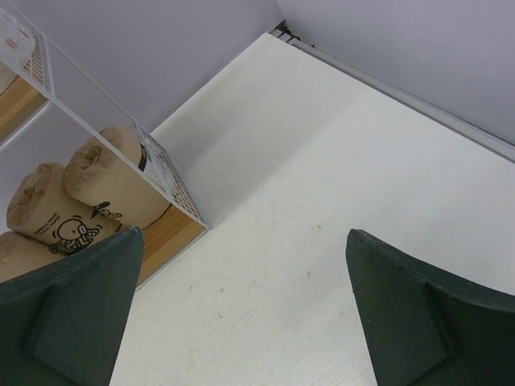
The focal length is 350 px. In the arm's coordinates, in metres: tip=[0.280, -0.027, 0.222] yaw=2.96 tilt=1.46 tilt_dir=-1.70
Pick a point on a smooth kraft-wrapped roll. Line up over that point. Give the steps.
Smooth kraft-wrapped roll: pixel (13, 255)
Going straight down, the gripper lands at: (357, 331)
Error right in the picture ~ -0.368 m
Error up in the picture ~ 0.099 m
Picture right, in the arm's axes = (cos(yaw), sin(yaw)) = (cos(2.96), sin(2.96)) = (-0.984, 0.181)
Picture up, in the arm's axes = (-sin(yaw), cos(yaw)) = (-0.181, -0.984)
Move = error right * picture right + error up * picture up = -0.368 * (-0.984, 0.181) + 0.099 * (-0.181, -0.984) = (0.344, -0.164) m
Goal = tip + move = (0.280, -0.027) + (0.344, -0.164) = (0.624, -0.191) m
Length of the move = sqrt(0.344**2 + (-0.164)**2) = 0.381 m
Lined up already (within 0.02 m)? 0.381 >= 0.02, so no
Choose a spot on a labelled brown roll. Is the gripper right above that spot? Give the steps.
Labelled brown roll: pixel (53, 219)
Going straight down, the gripper lands at: (357, 331)
Error right in the picture ~ -0.345 m
Error up in the picture ~ 0.152 m
Picture right, in the arm's axes = (cos(yaw), sin(yaw)) = (cos(2.96), sin(2.96)) = (-0.984, 0.181)
Picture up, in the arm's axes = (-sin(yaw), cos(yaw)) = (-0.181, -0.984)
Move = error right * picture right + error up * picture up = -0.345 * (-0.984, 0.181) + 0.152 * (-0.181, -0.984) = (0.312, -0.212) m
Goal = tip + move = (0.280, -0.027) + (0.312, -0.212) = (0.592, -0.239) m
Length of the move = sqrt(0.312**2 + (-0.212)**2) = 0.377 m
Lined up (within 0.02 m)? 0.377 >= 0.02, so no
